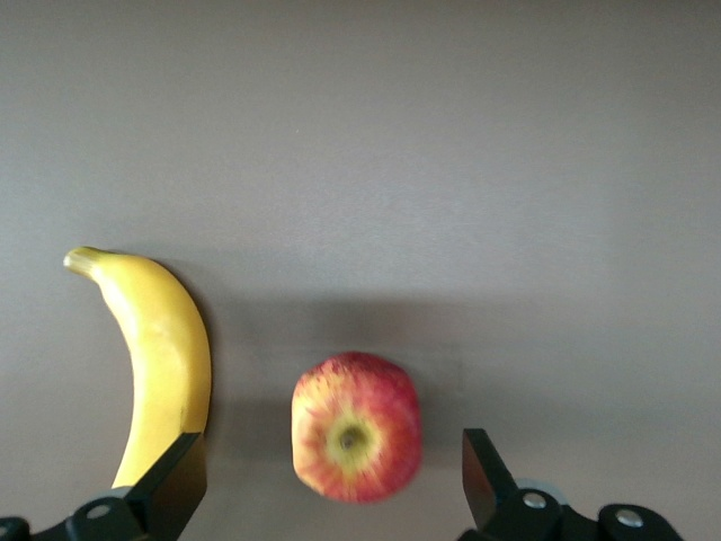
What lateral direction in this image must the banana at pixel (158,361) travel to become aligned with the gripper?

Right

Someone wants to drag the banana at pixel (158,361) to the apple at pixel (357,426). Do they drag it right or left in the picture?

Right

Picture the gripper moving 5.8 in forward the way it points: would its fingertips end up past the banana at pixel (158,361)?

Yep

